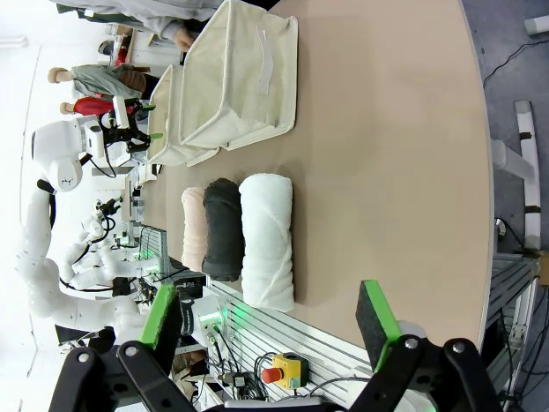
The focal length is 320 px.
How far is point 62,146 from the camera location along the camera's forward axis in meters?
0.607

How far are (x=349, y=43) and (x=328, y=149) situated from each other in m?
0.159

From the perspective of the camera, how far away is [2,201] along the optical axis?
3.432 meters

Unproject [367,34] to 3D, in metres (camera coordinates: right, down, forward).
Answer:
(0.125, -0.230, 0.374)

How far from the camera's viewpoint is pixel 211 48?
24.79 inches

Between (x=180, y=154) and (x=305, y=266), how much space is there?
47.1cm

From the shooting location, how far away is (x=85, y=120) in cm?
63.8

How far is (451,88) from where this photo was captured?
0.282 metres

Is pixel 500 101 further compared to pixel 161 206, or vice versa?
pixel 161 206

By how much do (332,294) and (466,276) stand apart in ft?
0.672

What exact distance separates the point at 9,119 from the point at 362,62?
5278 millimetres

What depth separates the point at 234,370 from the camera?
104.4cm

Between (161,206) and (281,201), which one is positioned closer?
(281,201)

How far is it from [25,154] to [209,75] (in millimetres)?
4701

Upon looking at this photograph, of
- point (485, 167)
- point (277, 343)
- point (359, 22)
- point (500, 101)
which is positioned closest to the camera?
point (485, 167)

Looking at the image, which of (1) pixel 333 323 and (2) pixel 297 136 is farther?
(2) pixel 297 136

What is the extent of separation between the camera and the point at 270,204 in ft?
1.570

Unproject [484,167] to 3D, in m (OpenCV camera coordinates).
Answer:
(0.200, -0.038, 0.258)

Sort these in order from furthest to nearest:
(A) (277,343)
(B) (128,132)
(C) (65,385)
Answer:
(A) (277,343), (B) (128,132), (C) (65,385)

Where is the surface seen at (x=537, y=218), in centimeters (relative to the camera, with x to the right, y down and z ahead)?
(86.6, 3.8, 79.8)

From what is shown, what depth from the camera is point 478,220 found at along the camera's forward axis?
26.3 cm

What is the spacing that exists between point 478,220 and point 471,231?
0.013 metres

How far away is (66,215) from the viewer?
414.6 centimetres
